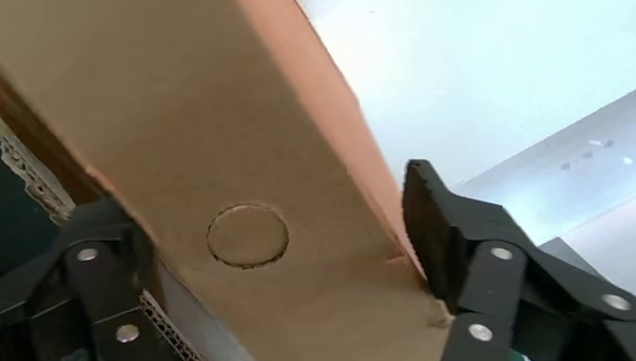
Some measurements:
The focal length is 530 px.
The point at (x=460, y=127) has a depth from the camera of 43.7 centimeters.
The vector from the point at (x=460, y=127) to the point at (x=578, y=103) has a length of 9.6 centimeters.
In terms of distance to the camera, between the point at (x=429, y=22) and the point at (x=578, y=103) the larger belongs to the point at (x=578, y=103).
In the depth comparison of the point at (x=356, y=27) and the point at (x=585, y=68), the closer one is the point at (x=356, y=27).
Measured from the camera, the point at (x=500, y=144) is 45.3 centimeters away.
